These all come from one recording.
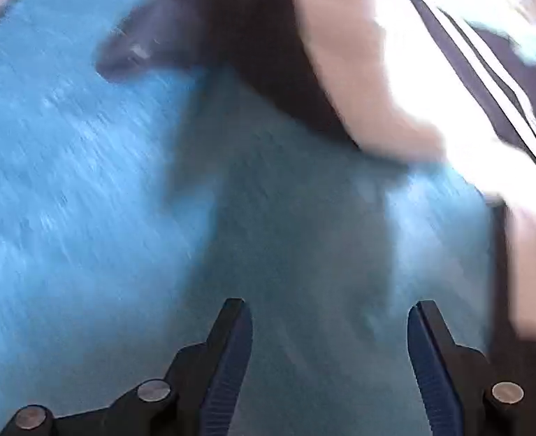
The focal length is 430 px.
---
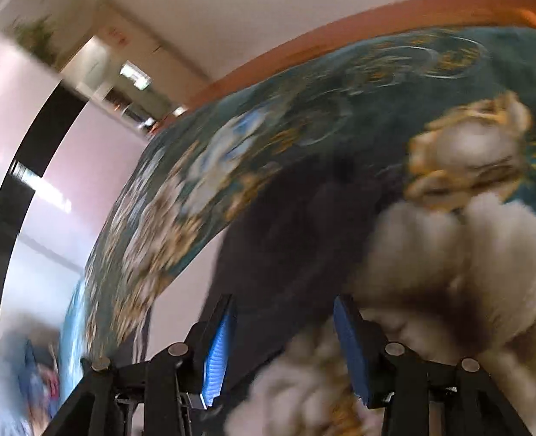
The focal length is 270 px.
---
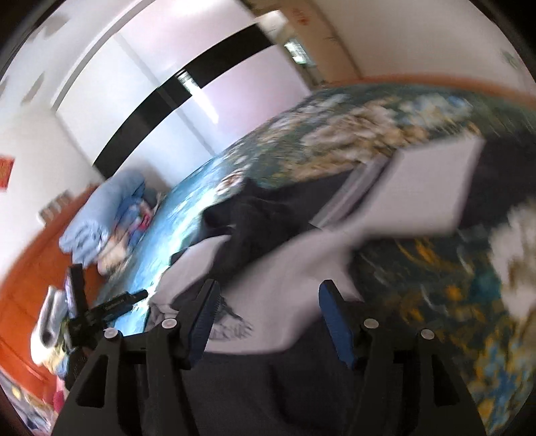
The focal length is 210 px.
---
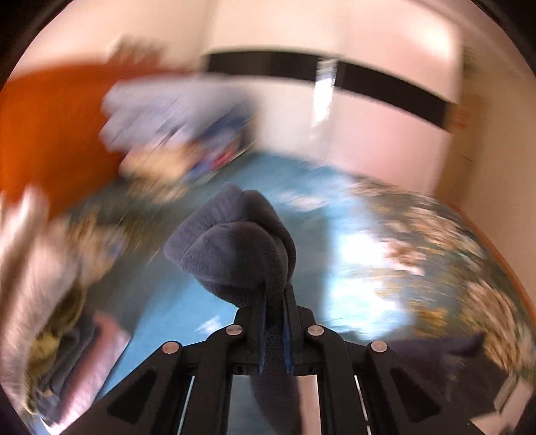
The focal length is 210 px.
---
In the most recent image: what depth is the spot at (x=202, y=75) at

Somewhere near 128.8 centimetres.

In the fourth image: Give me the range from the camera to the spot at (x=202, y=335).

Approximately 28.9 centimetres.

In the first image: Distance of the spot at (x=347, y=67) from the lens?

Somewhere near 22.7 centimetres.

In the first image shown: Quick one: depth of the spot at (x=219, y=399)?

The spot at (x=219, y=399) sits about 8.5 centimetres away.

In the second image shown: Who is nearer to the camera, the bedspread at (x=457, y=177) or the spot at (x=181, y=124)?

Should be the bedspread at (x=457, y=177).

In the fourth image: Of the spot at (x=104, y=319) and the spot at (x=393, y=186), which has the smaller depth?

The spot at (x=104, y=319) is nearer the lens.

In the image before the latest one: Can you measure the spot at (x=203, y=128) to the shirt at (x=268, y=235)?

Close to 168.5 centimetres.

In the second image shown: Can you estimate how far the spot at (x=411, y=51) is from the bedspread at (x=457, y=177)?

I get 18.9 centimetres.

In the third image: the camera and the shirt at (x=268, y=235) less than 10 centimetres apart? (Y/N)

N

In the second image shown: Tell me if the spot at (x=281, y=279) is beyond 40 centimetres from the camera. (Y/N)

N

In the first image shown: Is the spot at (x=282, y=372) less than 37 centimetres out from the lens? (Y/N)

Y

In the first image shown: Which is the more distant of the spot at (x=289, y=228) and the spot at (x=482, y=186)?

The spot at (x=482, y=186) lies farther out.

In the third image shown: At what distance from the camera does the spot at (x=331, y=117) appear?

It's about 61.7 centimetres away.

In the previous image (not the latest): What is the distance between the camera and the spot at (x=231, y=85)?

The camera is 143.3 centimetres from the spot at (x=231, y=85).

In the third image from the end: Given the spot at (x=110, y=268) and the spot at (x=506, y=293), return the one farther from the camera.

The spot at (x=110, y=268), I'd say.

